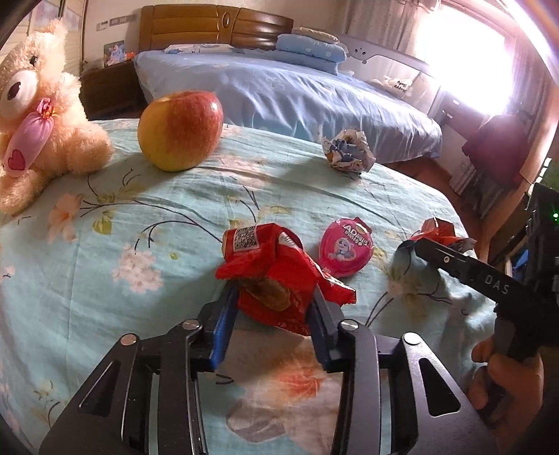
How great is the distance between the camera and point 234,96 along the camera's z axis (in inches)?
12.54

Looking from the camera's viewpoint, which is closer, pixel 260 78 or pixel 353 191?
pixel 353 191

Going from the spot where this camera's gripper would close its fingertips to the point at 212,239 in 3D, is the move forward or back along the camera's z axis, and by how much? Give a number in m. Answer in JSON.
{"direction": "forward", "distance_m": 0.029}

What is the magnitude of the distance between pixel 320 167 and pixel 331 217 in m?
0.08

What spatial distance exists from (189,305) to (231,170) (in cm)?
14.3

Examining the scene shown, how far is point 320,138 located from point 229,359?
0.44 m

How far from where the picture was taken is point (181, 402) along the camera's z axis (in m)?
0.04

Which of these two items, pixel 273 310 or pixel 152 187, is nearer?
pixel 273 310

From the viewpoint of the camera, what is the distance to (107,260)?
0.416 ft

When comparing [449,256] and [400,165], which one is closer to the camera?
[449,256]

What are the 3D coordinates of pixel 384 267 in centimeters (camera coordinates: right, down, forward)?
(10.3, 3.3, 17.1)

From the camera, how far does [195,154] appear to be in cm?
18.9

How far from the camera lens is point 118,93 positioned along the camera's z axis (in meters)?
1.20

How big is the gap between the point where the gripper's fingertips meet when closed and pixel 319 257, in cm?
5.2

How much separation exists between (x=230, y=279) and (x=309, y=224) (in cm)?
9.8

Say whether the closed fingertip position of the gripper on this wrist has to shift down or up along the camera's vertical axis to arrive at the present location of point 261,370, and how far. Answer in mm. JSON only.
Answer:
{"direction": "down", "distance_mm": 45}

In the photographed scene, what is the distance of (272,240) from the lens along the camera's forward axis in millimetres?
115

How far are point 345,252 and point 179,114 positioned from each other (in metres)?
0.18

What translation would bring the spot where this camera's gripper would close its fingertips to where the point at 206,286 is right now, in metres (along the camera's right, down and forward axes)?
(-0.041, 0.002, 0.004)

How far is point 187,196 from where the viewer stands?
18.3cm

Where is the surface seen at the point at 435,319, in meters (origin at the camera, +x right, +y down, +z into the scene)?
(0.150, 0.080, 0.140)

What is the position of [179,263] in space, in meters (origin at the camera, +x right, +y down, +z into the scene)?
(-0.063, 0.023, 0.140)

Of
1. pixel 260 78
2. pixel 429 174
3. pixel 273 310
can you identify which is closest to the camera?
pixel 273 310

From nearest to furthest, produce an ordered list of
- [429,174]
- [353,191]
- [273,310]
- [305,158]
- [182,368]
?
[182,368] < [273,310] < [353,191] < [305,158] < [429,174]

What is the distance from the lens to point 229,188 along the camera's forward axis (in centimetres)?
19.8

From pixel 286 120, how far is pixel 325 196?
0.719 feet

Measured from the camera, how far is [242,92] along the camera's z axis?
1.055 feet
